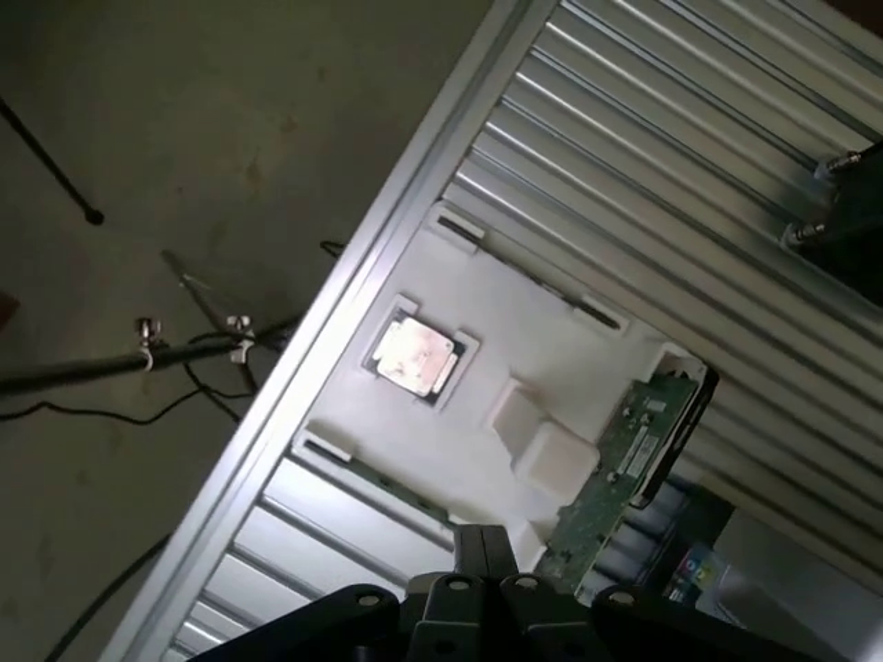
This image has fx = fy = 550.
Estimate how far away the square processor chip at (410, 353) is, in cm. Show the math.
Real span ≈ 5.2 cm
Edge pixels: (381, 337), (451, 376)
Span in the image = √((451 − 381)² + (376 − 337)²) = 80 px
Distance from the camera = focal length × real span / span in the image = 550 × 5.2 / 80 = 35.8 cm
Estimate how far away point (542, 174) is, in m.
0.37
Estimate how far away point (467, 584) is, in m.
0.11
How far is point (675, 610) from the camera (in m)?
0.10
